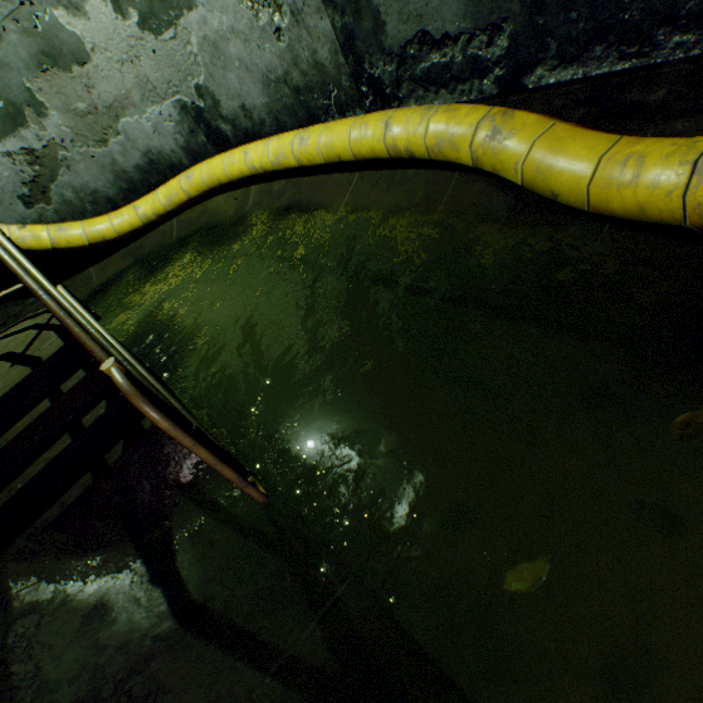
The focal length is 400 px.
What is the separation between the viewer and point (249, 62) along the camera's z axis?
14.4 ft

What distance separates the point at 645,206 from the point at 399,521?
1933 millimetres

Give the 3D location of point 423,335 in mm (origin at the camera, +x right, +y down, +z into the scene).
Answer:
(476, -113, 2719)

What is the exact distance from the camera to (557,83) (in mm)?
2723

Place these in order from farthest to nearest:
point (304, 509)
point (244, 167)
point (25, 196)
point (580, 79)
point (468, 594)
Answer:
point (25, 196), point (244, 167), point (580, 79), point (304, 509), point (468, 594)

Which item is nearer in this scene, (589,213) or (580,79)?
(589,213)

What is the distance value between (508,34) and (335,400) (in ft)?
8.87

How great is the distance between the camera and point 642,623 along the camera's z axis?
140 centimetres

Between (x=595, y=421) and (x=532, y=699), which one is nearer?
(x=532, y=699)

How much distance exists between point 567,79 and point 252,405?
310cm

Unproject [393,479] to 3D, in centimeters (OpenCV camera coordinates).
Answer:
(21, 66, 211)

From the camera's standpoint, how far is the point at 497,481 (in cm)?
189

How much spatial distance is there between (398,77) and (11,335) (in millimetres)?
4108

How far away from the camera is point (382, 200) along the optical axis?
12.4 ft

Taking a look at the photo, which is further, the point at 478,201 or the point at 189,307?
the point at 189,307

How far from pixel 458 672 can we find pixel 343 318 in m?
2.28

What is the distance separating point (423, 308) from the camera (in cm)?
290

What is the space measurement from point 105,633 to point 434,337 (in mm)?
2341

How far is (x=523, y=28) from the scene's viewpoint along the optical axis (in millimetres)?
2616

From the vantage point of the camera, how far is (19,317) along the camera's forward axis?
6171mm

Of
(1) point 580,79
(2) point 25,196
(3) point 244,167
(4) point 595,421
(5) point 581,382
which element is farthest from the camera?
(2) point 25,196

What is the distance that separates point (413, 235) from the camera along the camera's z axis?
10.8 feet

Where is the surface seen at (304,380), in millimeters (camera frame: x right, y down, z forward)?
(-343, 207, 2920)
